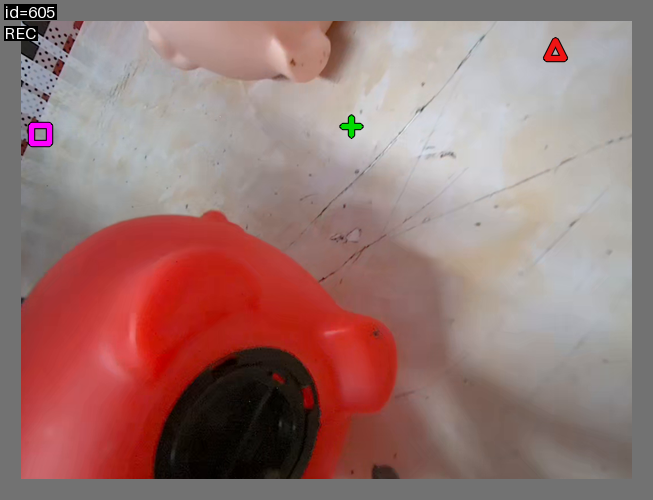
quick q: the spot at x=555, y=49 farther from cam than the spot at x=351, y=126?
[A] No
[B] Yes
A
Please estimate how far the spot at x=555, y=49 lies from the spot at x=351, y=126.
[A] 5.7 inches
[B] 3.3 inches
B
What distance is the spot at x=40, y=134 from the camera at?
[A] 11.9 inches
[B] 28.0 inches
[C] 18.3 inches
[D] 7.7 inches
C
